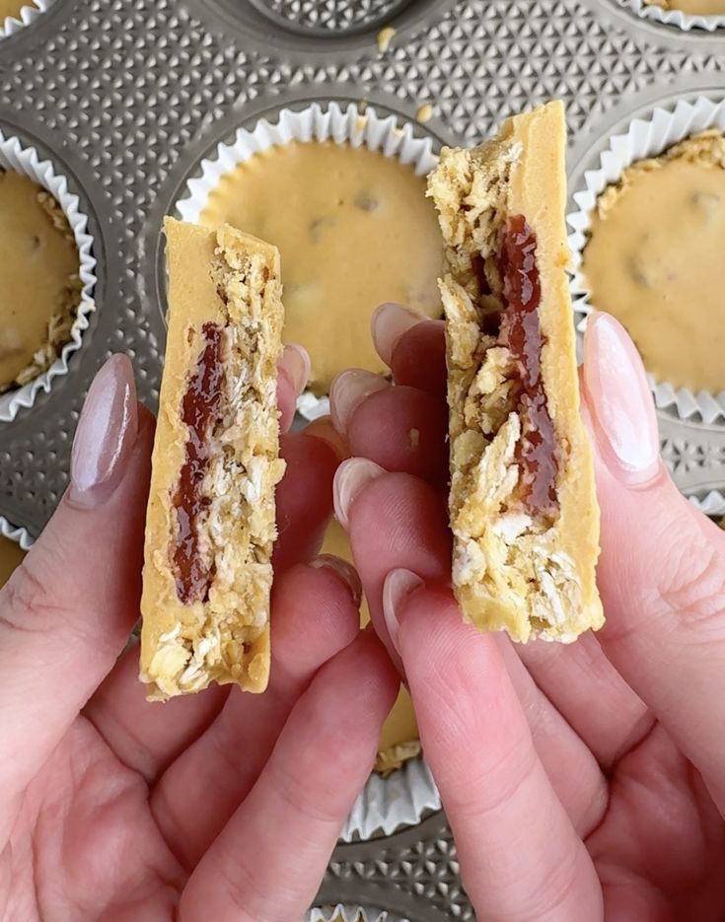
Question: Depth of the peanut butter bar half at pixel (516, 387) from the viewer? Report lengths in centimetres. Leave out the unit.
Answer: 13.4

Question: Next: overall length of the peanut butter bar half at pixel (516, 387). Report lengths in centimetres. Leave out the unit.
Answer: 5.3

